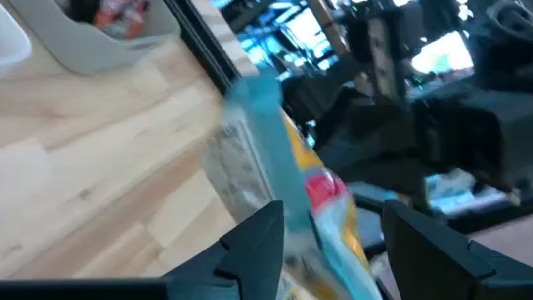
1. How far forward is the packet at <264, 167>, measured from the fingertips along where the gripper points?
0.016 meters from the fingertips.
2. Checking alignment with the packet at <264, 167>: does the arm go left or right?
It's left for the packet at <264, 167>.
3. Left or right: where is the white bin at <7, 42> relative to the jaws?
That's left.
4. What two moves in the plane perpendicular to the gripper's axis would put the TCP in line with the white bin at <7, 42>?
You'd move 0.258 meters to the left and 0.057 meters up.
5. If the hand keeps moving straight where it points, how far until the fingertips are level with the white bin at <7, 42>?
Close to 0.184 meters.
